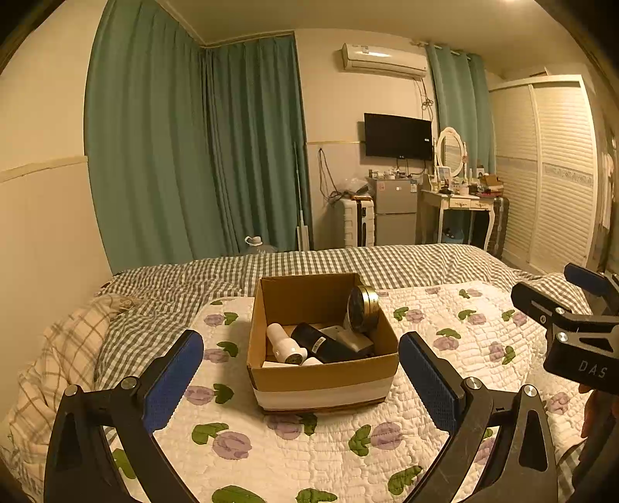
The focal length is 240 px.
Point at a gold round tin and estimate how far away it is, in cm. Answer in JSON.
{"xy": [363, 308], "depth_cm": 33.8}
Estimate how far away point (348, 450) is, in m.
0.22
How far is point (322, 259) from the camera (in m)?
0.75
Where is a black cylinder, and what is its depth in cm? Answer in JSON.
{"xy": [321, 343], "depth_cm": 34.0}
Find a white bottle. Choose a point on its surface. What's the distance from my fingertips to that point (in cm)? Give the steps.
Where the fingertips would meet: pixel (300, 326), depth ~ 13.1 cm
White bottle: pixel (284, 344), depth ~ 34.9 cm
Ahead = object depth - fingertip depth = 34.9 - 13.1 = 21.8 cm
Right of the fingertips ~ -2.4 cm
Down from the fingertips ~ 8.8 cm
Total distance = sqrt(ahead**2 + right**2 + down**2) = sqrt(21.8**2 + (-2.4)**2 + 8.8**2) = 23.6 cm
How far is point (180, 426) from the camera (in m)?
0.23
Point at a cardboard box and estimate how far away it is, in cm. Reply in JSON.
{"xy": [323, 373], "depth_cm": 24.2}
